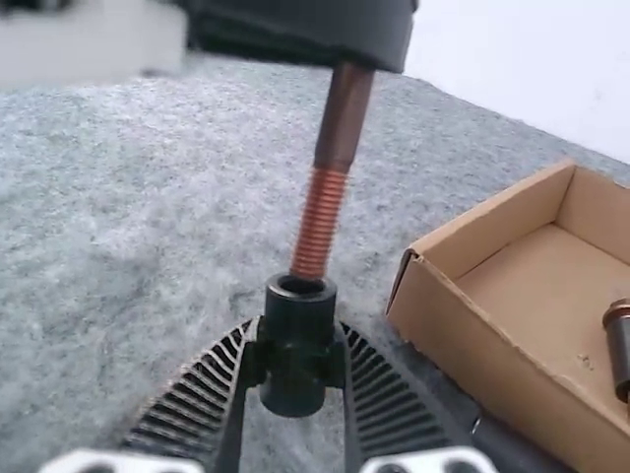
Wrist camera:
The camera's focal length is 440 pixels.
Query: Need the closer of the black sleeve seen at <296, 336> and point <580, 26> to the camera.
Result: The black sleeve seen at <296, 336>.
Query: Does point <476, 375> sit beyond the 0.12m mark from the camera? (yes/no)
Result: Yes
Query: From this vantage point, how far off is point <65, 136>?
Result: Looks like 0.286m.
Query: Length of the straight line joining point <65, 136> and the black sleeve seen at <296, 336>?
Result: I'd say 0.255m.
Query: Are the camera and point <403, 318> separated by more than 0.4m? (yes/no)
Result: No
Query: How much distance lies between point <492, 96> and point <385, 135>, point to point?
Result: About 0.148m apart.
Query: At what distance from the camera does point <385, 135> appear?
Result: 0.358m from the camera.
